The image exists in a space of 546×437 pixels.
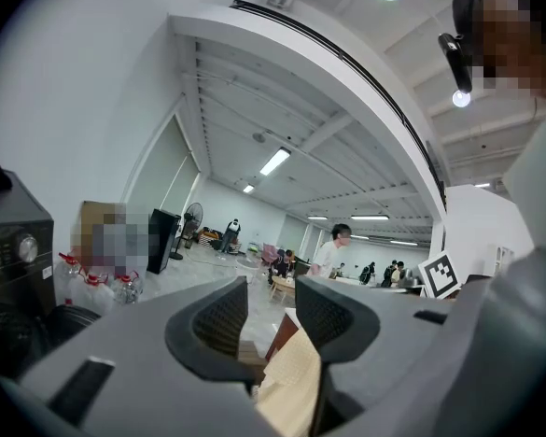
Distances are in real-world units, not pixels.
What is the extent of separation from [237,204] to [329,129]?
12.664ft

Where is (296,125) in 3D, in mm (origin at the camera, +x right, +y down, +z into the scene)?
(340, -1335, 1768)

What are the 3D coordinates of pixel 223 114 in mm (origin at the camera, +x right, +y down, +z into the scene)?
(-821, -1714, 1903)

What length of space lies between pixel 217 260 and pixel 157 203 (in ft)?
7.727

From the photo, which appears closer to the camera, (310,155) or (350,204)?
(310,155)

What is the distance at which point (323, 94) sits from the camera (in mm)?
1160

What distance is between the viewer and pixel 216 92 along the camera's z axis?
1.469 metres

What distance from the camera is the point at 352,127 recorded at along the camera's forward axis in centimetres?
144.6

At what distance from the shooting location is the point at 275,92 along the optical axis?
4.325 ft

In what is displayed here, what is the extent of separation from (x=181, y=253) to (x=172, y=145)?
265.2cm

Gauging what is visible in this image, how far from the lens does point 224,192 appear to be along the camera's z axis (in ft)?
15.208

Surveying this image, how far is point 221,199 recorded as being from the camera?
4.621m

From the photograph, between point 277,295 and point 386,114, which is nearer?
point 386,114

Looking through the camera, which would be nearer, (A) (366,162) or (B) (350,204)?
(A) (366,162)

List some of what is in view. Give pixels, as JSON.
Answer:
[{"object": "cloth", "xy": [291, 384]}]

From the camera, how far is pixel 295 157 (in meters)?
2.566

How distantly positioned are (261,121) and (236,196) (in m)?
3.130

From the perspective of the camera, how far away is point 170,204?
3163mm
